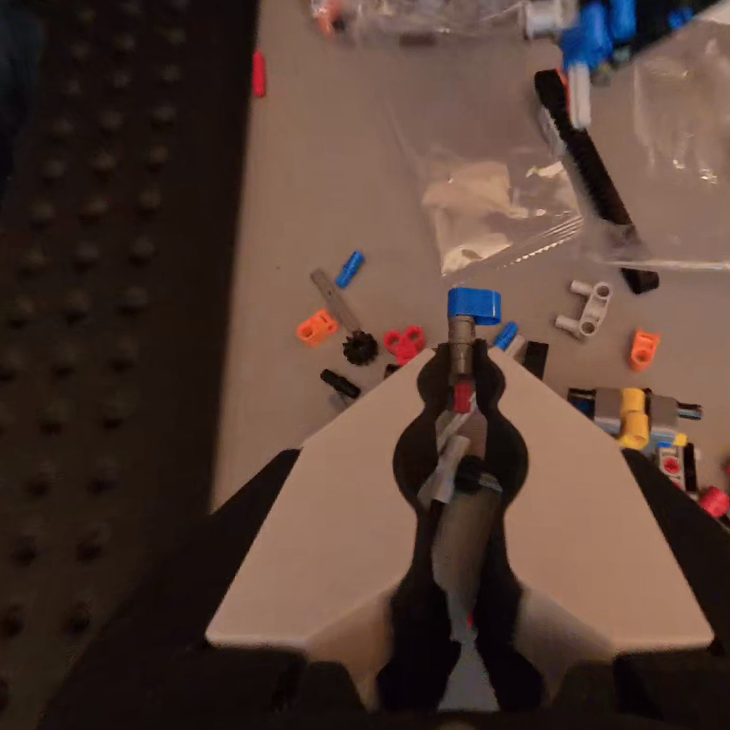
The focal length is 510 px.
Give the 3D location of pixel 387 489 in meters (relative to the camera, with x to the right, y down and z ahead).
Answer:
(0.005, 0.021, 0.085)

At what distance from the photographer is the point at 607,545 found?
69 mm

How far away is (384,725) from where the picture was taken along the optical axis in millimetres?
49

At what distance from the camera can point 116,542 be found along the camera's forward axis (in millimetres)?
181

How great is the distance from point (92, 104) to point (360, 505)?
247mm

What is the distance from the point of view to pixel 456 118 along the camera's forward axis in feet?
0.772

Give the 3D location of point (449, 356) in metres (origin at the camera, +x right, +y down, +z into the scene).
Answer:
(0.024, -0.001, 0.138)

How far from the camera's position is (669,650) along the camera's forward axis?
54 millimetres

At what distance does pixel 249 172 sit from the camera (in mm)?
253

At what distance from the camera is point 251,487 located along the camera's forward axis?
90 mm

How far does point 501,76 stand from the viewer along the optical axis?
0.237 m

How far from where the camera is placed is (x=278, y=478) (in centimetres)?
9.1

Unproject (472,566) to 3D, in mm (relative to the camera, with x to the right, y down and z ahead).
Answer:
(38, 70, 168)
